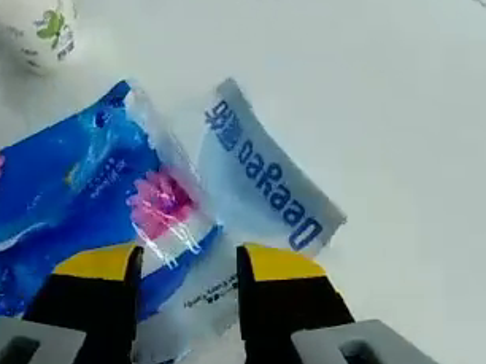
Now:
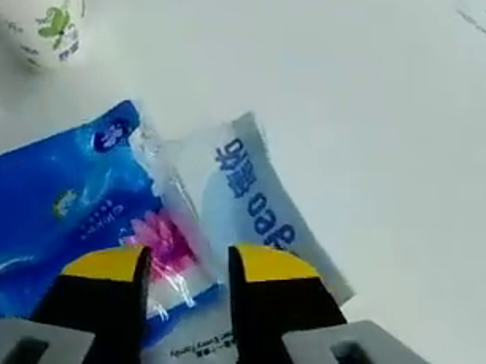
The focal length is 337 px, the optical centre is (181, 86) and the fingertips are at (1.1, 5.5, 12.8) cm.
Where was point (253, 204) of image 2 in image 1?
[242, 152]
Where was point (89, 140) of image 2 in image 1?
[91, 120]
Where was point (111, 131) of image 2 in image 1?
[110, 109]
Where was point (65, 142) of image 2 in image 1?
[69, 125]
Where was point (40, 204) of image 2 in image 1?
[50, 179]
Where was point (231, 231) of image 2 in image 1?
[225, 181]
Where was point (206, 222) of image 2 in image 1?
[202, 174]
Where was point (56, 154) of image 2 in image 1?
[62, 137]
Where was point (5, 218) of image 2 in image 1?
[20, 196]
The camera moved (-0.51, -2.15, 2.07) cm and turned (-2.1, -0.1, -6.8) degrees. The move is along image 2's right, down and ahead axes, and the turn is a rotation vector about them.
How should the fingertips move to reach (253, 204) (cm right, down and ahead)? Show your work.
In image 1: (242, 152)
Lens distortion: too large to triangulate
Depth ≈ 13.8 cm
Right of the camera ≈ 3.1 cm
Down from the camera ≈ 5.1 cm
From the fingertips = (right, down, depth) - fingertips = (3.1, 5.1, 13.8) - (1.1, 5.5, 12.8) = (2.0, -0.4, 1.0) cm
Would closing now pinch that exact spot? maybe
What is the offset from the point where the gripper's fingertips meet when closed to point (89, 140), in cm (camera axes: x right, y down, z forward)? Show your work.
In image 1: (91, 120)
Lens distortion: small
Corrected for the turn = (91, 120) rotated by (2.1, 0.1, 6.8) degrees = (89, 97)
Disparity in y = 97 - 140 = -43 px
Pixels from centre = 97 - 86 = 11 px
Depth = (focal length · move down - pixels from centre · move ahead) / disparity = (337 · (-2.15) - 11 · 2.07) / (-43) = (-724.55 - 22.77) / (-43) = -747.32 / (-43) = 17.4 cm
Right of the camera ≈ -4.9 cm
Down from the camera ≈ 2.9 cm
From the fingertips = (right, down, depth) - fingertips = (-4.9, 2.9, 17.4) - (1.1, 5.5, 12.8) = (-6.0, -2.6, 4.6) cm
Would closing now pinch that exact spot? no
